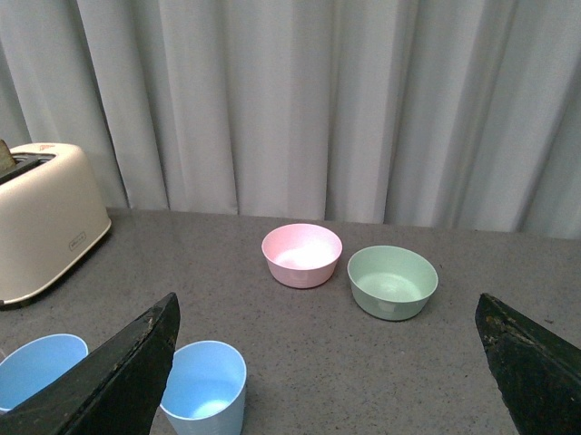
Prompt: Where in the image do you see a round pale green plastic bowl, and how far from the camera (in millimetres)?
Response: [391, 282], 527 mm

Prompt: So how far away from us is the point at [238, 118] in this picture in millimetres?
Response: Approx. 628 mm.

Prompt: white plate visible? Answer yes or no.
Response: No.

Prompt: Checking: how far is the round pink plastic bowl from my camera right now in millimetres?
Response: Approx. 588 mm.

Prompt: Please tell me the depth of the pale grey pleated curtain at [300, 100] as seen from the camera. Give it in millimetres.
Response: Approx. 573 mm.

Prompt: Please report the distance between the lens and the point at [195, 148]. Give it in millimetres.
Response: Approx. 641 mm.

